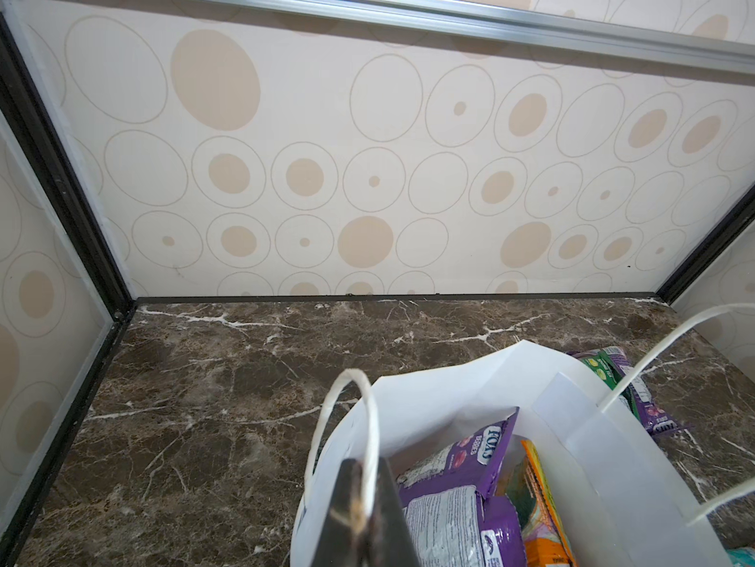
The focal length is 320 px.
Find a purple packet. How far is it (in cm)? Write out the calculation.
Location: (468, 463)
Edge pixels: (453, 444), (483, 498)
Size in the image = √((483 − 453)² + (498 − 444)²) = 62 px
True size ≈ 4.8 cm
Distance = focal length × true size ÷ size in the image = 320 × 4.8 ÷ 62 = 24.8 cm
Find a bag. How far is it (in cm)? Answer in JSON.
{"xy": [633, 515], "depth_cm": 19.2}
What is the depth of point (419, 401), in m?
0.237
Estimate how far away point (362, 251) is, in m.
0.616
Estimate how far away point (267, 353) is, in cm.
52.0
